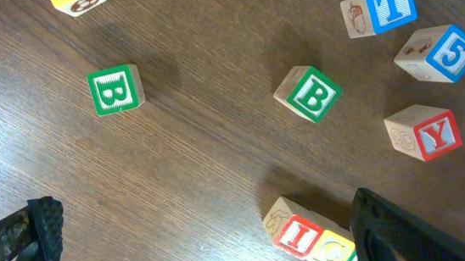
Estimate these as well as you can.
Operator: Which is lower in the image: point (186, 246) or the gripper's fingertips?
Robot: point (186, 246)
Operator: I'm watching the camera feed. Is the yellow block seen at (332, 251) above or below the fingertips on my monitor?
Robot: below
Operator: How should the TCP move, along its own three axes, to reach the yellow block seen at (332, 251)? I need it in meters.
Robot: 0.106 m to the right, 0.118 m down, 0.073 m forward
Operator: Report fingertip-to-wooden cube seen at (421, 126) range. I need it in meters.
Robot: 0.196 m
